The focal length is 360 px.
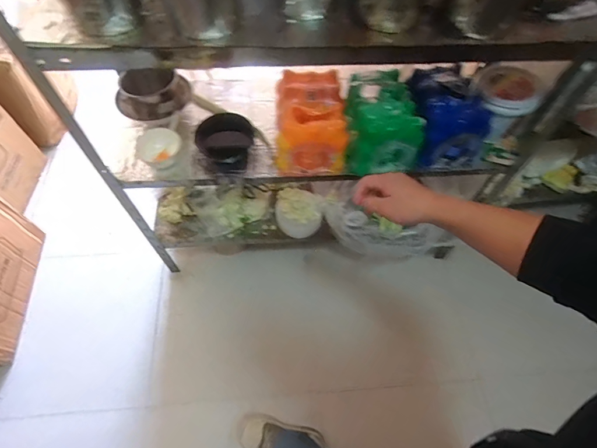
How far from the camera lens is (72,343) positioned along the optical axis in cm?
140.2

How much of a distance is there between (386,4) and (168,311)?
1.208 m

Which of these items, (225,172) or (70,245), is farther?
(70,245)

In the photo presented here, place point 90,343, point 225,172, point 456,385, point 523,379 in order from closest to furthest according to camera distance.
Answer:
point 225,172 → point 523,379 → point 456,385 → point 90,343

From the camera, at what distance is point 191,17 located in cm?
63.8

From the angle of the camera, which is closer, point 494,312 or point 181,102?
point 181,102

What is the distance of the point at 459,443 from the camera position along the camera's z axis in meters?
1.119

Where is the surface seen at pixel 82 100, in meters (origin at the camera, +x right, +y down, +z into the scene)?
(-1.102, -0.632, 1.842)

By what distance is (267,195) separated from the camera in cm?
126.2

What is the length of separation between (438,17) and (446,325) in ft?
3.488

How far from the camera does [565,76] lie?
2.959ft

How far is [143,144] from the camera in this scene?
37.07 inches

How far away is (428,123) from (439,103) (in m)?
0.067

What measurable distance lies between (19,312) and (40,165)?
0.713 metres

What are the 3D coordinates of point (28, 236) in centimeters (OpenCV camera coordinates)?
(-107.0, 5.0, 143.3)

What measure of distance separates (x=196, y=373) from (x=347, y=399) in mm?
544

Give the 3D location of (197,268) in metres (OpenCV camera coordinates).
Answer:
(-0.425, 0.187, 1.516)

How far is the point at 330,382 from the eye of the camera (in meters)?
1.344

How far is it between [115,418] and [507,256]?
4.308ft

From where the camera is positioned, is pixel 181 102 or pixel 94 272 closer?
pixel 181 102

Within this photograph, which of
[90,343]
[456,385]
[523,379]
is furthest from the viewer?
[90,343]

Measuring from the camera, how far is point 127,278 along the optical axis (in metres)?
1.506

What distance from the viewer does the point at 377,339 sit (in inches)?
55.95
